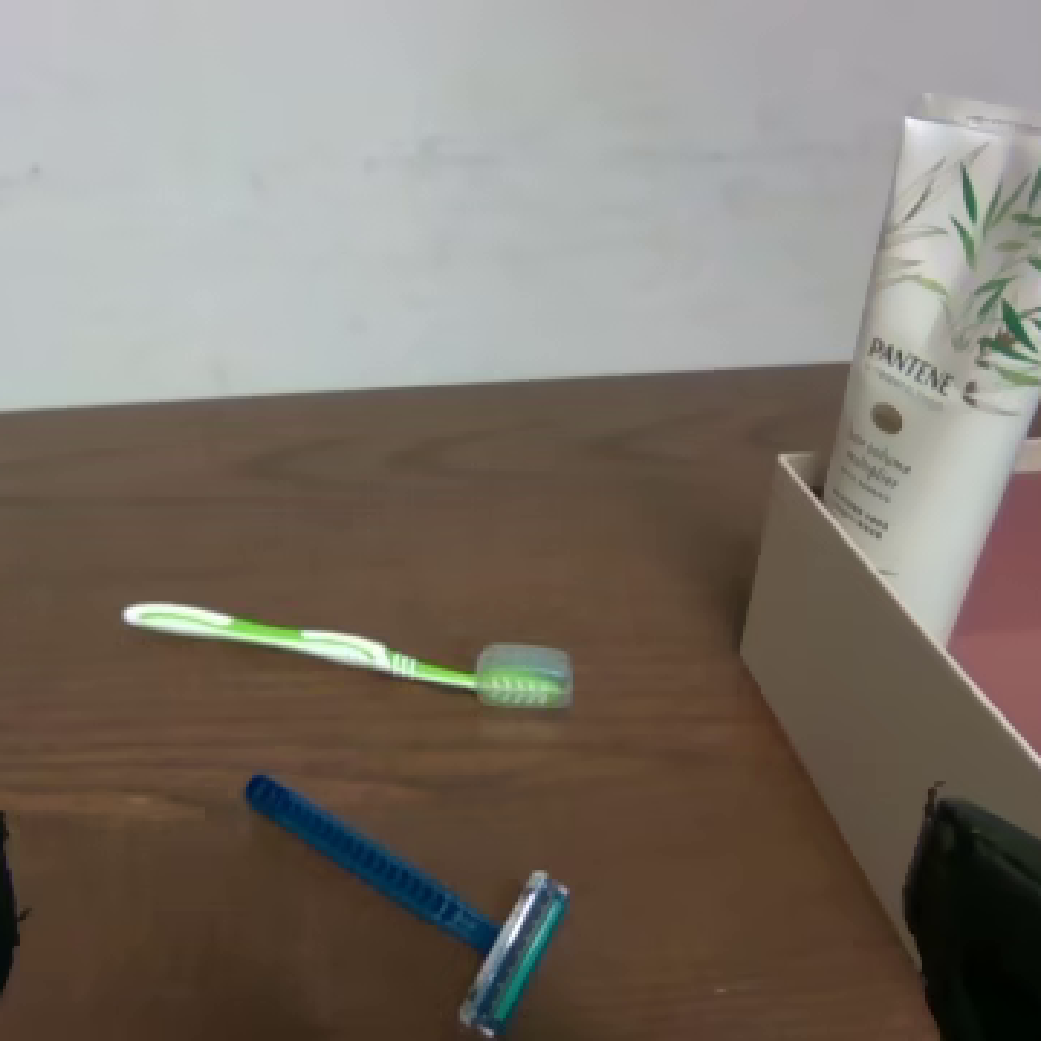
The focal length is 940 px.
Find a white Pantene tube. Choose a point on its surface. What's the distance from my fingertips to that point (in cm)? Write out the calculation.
Where the fingertips would meet: pixel (433, 854), depth ≈ 9.5 cm
White Pantene tube: pixel (1010, 174), depth ≈ 25.3 cm
Ahead = object depth - fingertip depth = 25.3 - 9.5 = 15.8 cm
Right of the fingertips ≈ 15.5 cm
Down from the fingertips ≈ -12.8 cm
Total distance = sqrt(ahead^2 + right^2 + down^2) = sqrt(15.8^2 + 15.5^2 + (-12.8)^2) = 25.6 cm
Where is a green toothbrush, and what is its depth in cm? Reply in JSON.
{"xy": [524, 675], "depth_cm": 35.5}
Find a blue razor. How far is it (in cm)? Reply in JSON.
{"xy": [510, 944], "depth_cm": 25.8}
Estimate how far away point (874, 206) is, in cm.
59.7
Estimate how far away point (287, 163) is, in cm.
53.8
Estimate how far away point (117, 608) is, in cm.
41.5
